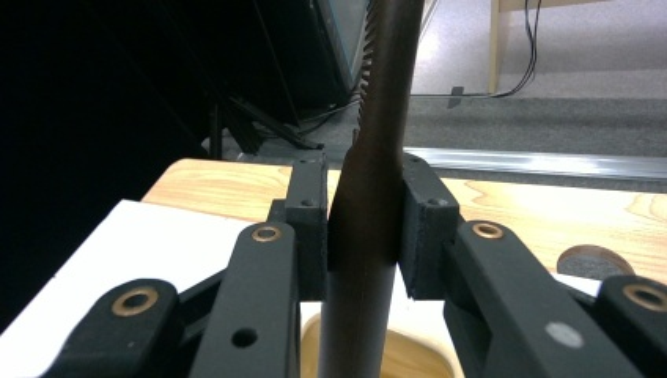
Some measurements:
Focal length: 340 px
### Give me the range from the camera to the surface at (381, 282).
95 millimeters from the camera.

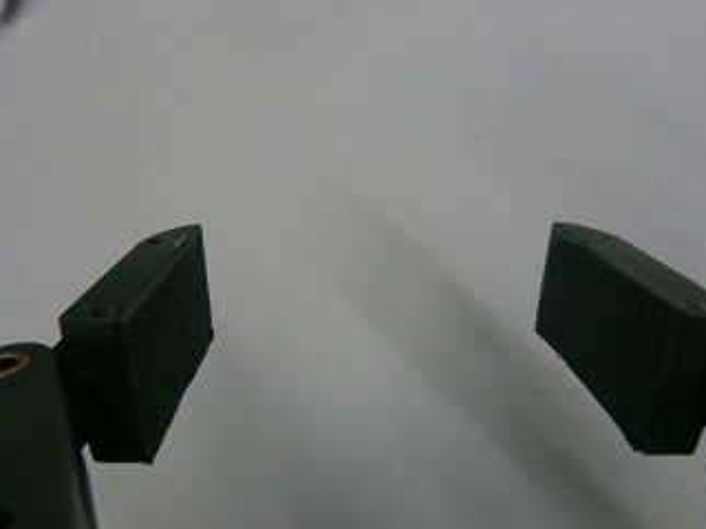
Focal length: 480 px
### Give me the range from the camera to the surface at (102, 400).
70 millimeters from the camera.

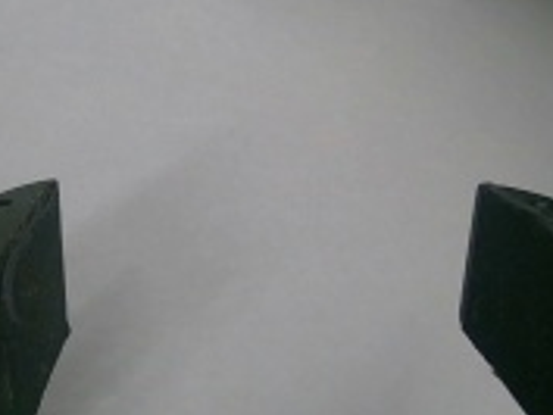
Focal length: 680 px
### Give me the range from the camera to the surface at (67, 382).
129 millimeters from the camera.

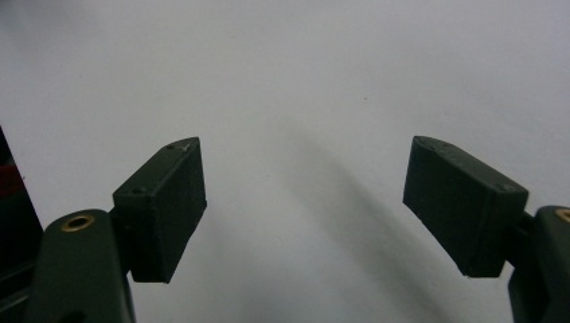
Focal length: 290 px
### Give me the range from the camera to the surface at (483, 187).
69 millimeters from the camera.

